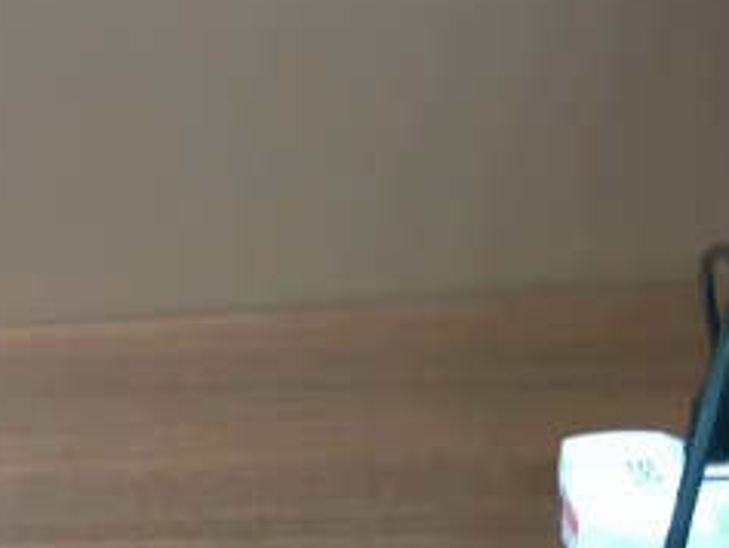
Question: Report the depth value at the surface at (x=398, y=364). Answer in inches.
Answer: ~21.8 inches

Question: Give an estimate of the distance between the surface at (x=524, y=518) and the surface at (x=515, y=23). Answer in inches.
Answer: ~11.0 inches

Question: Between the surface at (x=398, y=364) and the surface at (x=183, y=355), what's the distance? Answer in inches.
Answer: ~4.9 inches

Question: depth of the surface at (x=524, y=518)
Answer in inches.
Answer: ~16.7 inches

